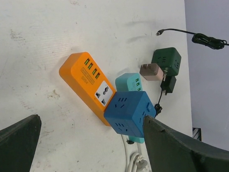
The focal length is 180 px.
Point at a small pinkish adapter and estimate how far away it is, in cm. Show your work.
Location: (151, 71)
Opposite edges: (139, 71), (163, 72)
Span in the image = √((163 − 139)² + (72 − 71)²) = 24 px
Actual span ≈ 5.8 cm
Distance = focal length × actual span / span in the image = 180 × 5.8 / 24 = 43.5 cm
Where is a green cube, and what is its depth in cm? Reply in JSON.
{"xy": [166, 61], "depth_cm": 44.8}
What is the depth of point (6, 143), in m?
0.09
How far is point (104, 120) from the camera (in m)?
0.34
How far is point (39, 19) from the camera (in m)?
0.26
